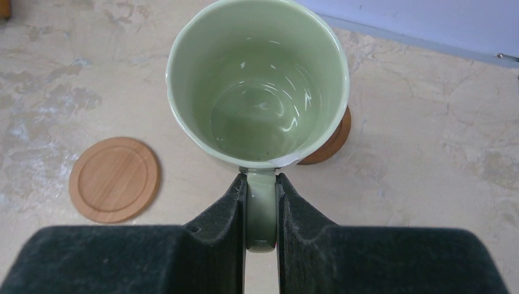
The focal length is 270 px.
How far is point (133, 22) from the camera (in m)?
0.34
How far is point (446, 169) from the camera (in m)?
0.30
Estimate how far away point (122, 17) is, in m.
0.34
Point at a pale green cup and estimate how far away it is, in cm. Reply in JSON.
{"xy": [258, 79], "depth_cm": 17.7}
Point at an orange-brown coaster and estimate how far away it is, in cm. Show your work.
Location: (114, 180)
Endpoints: (69, 180), (159, 180)
Size in the image = 159 − 69 = 90 px
Real size ≈ 9.1 cm
Distance from the camera = focal length × real size ÷ size in the image = 270 × 9.1 ÷ 90 = 27.3 cm
